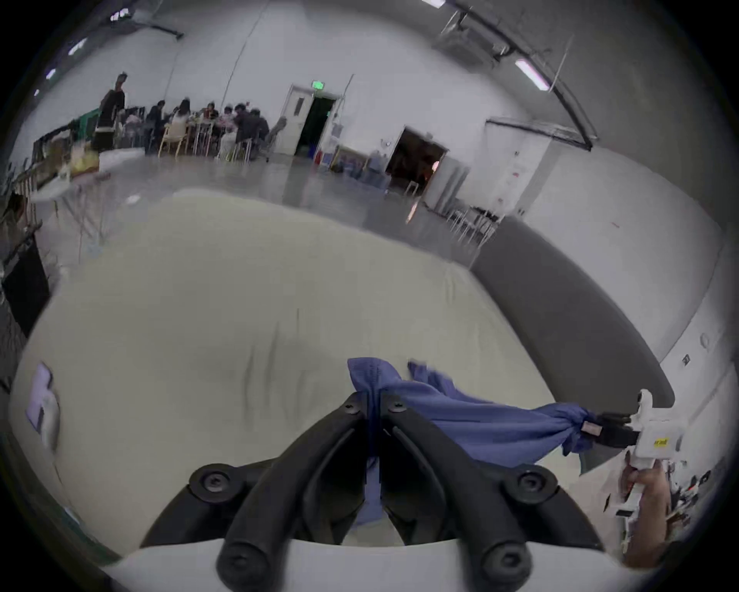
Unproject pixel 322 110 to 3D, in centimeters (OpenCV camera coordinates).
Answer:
(-137.0, -540.1, 476.7)

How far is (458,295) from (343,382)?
0.826 meters

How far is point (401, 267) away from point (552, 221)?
7444 mm

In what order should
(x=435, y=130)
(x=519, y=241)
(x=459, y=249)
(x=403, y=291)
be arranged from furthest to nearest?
(x=435, y=130)
(x=459, y=249)
(x=519, y=241)
(x=403, y=291)

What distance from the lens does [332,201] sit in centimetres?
335.4

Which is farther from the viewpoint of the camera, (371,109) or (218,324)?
(371,109)

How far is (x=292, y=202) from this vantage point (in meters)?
2.696

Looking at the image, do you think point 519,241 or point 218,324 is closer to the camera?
point 218,324

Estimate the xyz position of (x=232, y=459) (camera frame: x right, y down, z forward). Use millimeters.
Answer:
(-241, 284, 263)

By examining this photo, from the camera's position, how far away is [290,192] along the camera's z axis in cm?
297.4

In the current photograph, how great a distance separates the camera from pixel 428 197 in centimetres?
647.0

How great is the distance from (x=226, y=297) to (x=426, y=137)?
7350 mm

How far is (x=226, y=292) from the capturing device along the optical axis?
0.529 metres

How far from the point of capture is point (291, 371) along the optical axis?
453 millimetres

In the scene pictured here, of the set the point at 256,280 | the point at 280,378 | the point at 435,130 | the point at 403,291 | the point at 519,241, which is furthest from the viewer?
the point at 435,130

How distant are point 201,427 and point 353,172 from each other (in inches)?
250.54

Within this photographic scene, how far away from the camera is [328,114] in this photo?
487.0cm

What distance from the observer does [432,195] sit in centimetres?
628.8

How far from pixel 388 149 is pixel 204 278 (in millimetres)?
6882

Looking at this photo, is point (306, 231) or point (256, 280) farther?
point (306, 231)

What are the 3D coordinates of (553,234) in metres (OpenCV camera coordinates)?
(5.840, -1.990, 5.202)

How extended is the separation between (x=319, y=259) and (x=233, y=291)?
372mm

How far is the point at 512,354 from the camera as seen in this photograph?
34.21 inches
